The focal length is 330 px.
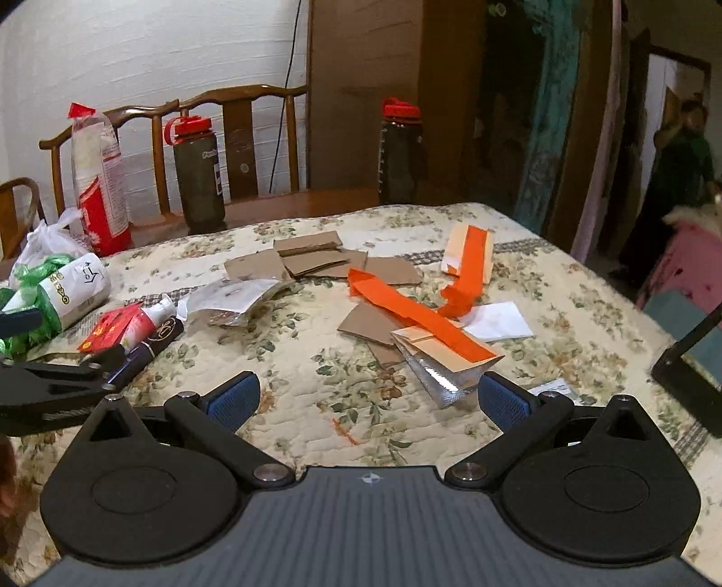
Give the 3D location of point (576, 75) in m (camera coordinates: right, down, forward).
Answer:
(0.684, -0.726, 0.802)

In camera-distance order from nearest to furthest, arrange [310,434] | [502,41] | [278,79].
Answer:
[310,434], [502,41], [278,79]

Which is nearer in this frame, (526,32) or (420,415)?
(420,415)

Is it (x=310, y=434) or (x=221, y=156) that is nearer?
(x=310, y=434)

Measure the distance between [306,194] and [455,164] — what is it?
0.393 meters

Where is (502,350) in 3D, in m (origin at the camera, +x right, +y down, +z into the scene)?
(0.111, 0.049, 0.271)

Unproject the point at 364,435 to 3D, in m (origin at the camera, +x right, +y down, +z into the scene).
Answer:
(-0.005, 0.092, 0.204)

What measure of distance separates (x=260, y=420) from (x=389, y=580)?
0.649 feet

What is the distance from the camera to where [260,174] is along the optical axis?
129.9 centimetres

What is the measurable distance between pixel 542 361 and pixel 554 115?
99.3cm

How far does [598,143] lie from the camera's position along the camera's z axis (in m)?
0.985

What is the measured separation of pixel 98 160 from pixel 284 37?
113.4 centimetres

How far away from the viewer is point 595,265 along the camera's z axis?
1.997 m

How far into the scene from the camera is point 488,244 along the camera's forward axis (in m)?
0.376

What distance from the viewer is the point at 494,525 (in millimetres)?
42

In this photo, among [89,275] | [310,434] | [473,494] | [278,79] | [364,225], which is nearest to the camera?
[473,494]

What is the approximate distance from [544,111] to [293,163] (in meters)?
0.893

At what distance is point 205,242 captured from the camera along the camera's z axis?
0.418 m

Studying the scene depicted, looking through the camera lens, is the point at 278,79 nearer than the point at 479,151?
No

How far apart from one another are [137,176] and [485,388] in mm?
1453

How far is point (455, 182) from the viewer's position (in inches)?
31.16

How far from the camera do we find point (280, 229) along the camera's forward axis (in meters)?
0.452

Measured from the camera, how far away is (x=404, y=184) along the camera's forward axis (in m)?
0.533
